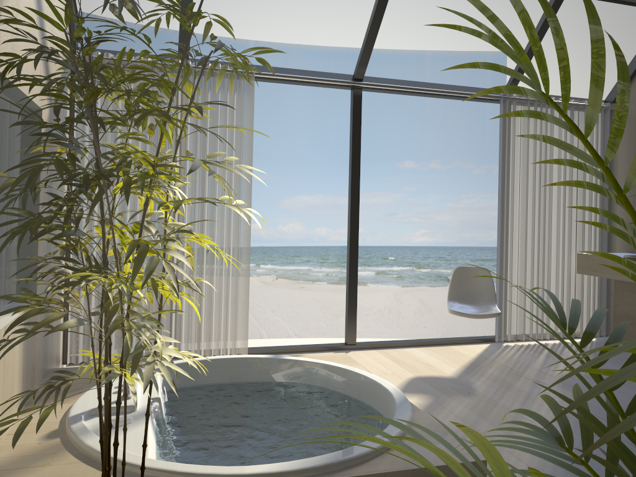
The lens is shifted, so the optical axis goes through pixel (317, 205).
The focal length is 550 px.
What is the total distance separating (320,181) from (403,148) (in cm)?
245

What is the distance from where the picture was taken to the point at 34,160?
3.43ft

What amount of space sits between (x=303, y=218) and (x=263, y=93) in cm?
348

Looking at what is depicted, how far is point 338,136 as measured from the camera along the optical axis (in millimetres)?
14841

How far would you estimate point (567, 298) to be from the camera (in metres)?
4.76

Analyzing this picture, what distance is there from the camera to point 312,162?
1475 centimetres

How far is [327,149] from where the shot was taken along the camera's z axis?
48.6 feet

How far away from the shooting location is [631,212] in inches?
23.0

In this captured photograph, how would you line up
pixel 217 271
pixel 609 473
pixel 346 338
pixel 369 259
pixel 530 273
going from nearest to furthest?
pixel 609 473
pixel 217 271
pixel 346 338
pixel 530 273
pixel 369 259

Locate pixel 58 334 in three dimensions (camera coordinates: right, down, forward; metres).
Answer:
(-1.65, 0.82, 3.50)

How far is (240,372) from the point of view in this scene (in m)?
3.38

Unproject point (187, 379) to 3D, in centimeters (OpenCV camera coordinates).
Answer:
(-77, 104, 327)

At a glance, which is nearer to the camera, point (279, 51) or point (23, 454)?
point (279, 51)

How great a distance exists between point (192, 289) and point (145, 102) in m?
0.45

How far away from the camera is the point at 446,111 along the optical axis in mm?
14949

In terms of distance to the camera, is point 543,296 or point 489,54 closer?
point 543,296

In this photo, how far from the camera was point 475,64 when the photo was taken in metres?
0.72

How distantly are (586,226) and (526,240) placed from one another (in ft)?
2.15

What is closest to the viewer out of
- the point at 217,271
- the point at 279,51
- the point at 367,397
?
the point at 279,51

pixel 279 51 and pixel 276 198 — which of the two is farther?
pixel 276 198

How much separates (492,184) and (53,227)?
48.0 ft

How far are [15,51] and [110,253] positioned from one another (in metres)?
1.08

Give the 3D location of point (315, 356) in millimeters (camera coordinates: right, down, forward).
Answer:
(-14, 987, 3588)
